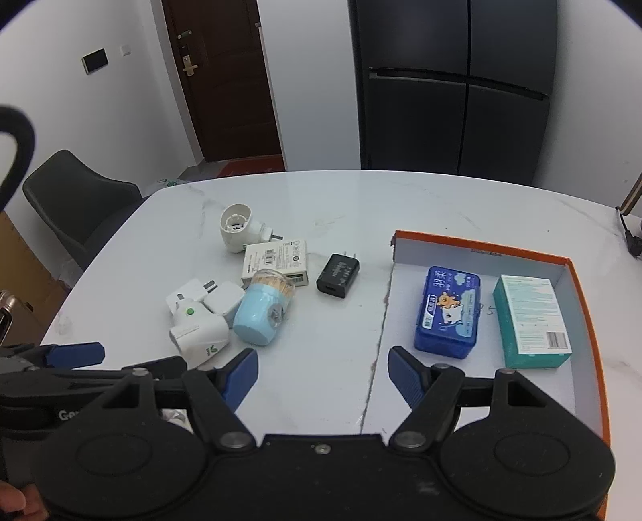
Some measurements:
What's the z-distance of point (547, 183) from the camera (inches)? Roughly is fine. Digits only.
42
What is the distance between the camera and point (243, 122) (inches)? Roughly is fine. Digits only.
78
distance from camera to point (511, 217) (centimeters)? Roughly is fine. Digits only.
40
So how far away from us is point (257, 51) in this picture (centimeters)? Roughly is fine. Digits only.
153
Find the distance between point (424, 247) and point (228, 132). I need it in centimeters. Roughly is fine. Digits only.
225
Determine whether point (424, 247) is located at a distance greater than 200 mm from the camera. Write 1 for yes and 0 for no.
1
